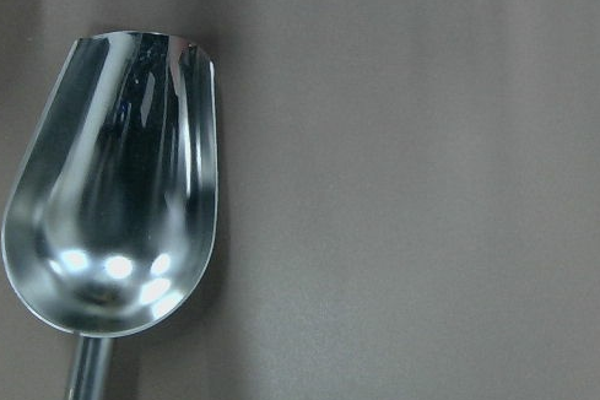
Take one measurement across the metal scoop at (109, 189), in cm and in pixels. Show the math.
Actual size ≈ 15.3 cm
Edges: (109, 33), (109, 356)
Size in pixels = 356 − 33 = 323 px
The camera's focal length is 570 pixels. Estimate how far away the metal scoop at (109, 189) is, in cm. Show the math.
Depth = focal length × actual size ÷ size in pixels = 570 × 15.3 ÷ 323 = 27.0 cm
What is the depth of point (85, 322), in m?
0.257
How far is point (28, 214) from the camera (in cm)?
26.3
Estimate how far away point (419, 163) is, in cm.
30.4
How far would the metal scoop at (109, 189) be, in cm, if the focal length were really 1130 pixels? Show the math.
Depth = focal length × actual size ÷ size in pixels = 1130 × 15.3 ÷ 323 = 53.5 cm
